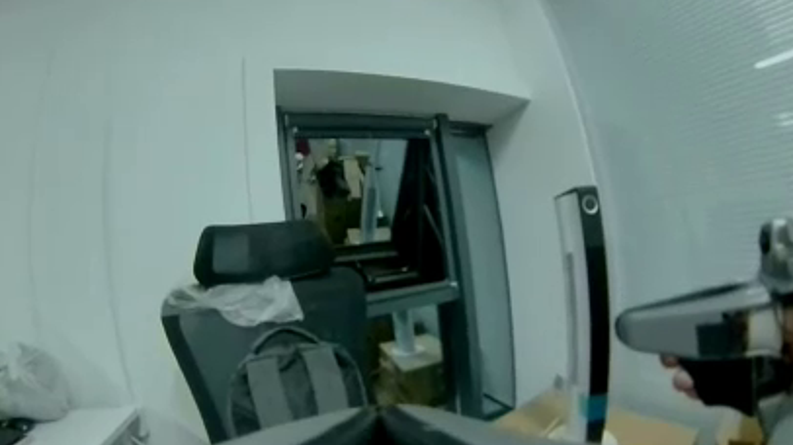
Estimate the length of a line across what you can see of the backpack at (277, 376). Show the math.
Physical span ≈ 27.0 cm
Opposite edges: (229, 389), (352, 358)
Span in pixels = √((352 − 229)² + (389 − 358)²) = 127 px
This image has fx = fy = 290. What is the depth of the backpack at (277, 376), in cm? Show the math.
Depth = focal length × physical span ÷ span in pixels = 290 × 27.0 ÷ 127 = 61.7 cm
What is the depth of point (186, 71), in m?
0.859
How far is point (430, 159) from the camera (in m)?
1.482
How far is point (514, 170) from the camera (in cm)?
152.3
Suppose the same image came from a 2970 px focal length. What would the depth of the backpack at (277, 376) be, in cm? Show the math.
Depth = focal length × physical span ÷ span in pixels = 2970 × 27.0 ÷ 127 = 631.4 cm
